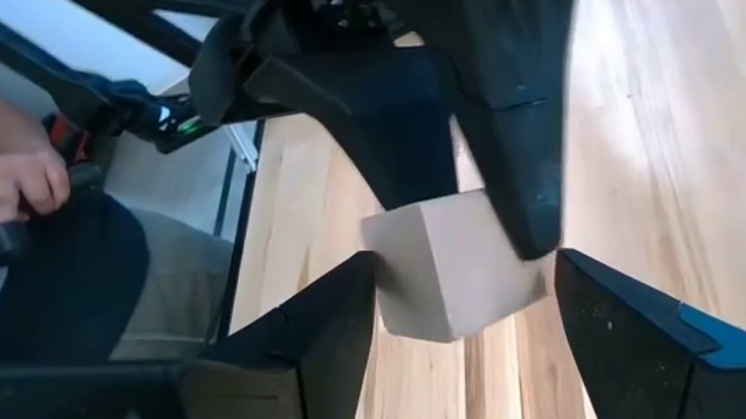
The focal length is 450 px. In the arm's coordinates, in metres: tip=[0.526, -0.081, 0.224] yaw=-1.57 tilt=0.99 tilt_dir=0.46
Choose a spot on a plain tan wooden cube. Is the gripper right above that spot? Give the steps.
Plain tan wooden cube: pixel (457, 284)
Where the gripper would land: (470, 266)
Gap right in the image ~ 0.001 m
Gap up in the image ~ -0.007 m
Image right, in the arm's axes = (cos(yaw), sin(yaw)) = (cos(-1.57), sin(-1.57)) = (0.001, -1.000)
Image up, in the arm's axes = (-sin(yaw), cos(yaw)) = (1.000, 0.001)
Move = gap right * image right + gap up * image up = 0.001 * (0.001, -1.000) + (-0.007) * (1.000, 0.001) = (-0.007, -0.001) m
New position = tip + move = (0.526, -0.081) + (-0.007, -0.001) = (0.519, -0.082) m
Length of the move = sqrt((-0.007)**2 + (-0.001)**2) = 0.007 m
Lined up (within 0.02 m)? 0.007 < 0.02, so yes
